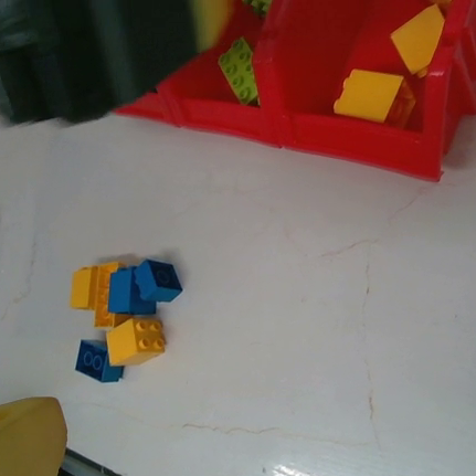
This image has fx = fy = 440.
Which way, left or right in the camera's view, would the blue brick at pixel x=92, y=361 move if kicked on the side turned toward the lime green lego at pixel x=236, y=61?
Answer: left
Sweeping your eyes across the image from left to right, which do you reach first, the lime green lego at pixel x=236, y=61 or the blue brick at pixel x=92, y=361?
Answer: the blue brick
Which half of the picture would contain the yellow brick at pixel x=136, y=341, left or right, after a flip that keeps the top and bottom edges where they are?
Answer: right
